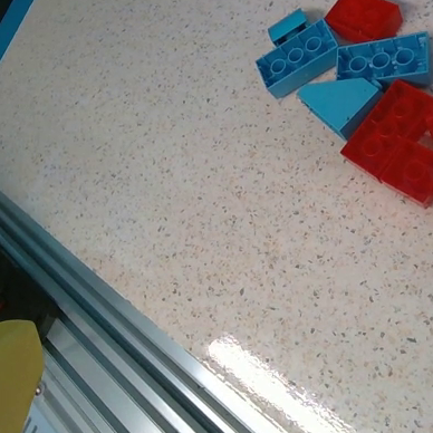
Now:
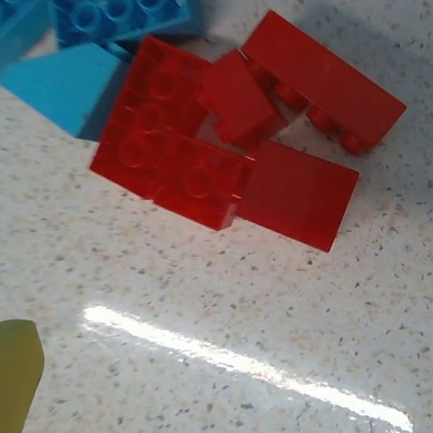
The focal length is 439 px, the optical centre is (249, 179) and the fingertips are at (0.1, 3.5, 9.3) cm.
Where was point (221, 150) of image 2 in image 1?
out of view
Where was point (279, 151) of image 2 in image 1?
out of view
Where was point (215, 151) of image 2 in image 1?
[430, 153]
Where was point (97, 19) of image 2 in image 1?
[364, 66]
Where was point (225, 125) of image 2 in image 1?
out of view
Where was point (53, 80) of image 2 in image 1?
[331, 96]
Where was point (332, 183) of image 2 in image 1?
out of view
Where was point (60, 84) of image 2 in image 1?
[336, 99]
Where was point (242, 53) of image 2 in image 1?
out of view
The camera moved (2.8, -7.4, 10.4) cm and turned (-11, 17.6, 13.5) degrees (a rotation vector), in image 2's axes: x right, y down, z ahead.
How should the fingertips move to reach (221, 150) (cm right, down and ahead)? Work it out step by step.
Same point in image 1: out of view, so can't triangulate
Depth by eye: about 17.7 cm
Right of the camera = (x - centre x) * depth / focal length = (221 - 249) * 17.7 / 439 = -1.1 cm
Down from the camera = (y - centre y) * depth / focal length = (150 - 179) * 17.7 / 439 = -1.2 cm
Offset = (right, down, depth) - fingertips = (-1.1, -1.2, 17.7) - (0.1, 3.5, 9.3) = (-1.2, -4.7, 8.4) cm
Would closing now pinch that exact spot? no
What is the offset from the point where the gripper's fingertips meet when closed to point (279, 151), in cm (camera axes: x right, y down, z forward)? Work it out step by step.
Same point in image 1: out of view, so can't triangulate
Depth by eye: about 16.4 cm
Right of the camera = (x - centre x) * depth / focal length = (279 - 249) * 16.4 / 439 = 1.1 cm
Down from the camera = (y - centre y) * depth / focal length = (151 - 179) * 16.4 / 439 = -1.0 cm
Offset = (right, down, depth) - fingertips = (1.1, -1.0, 16.4) - (0.1, 3.5, 9.3) = (1.0, -4.5, 7.1) cm
Would closing now pinch that exact spot? no
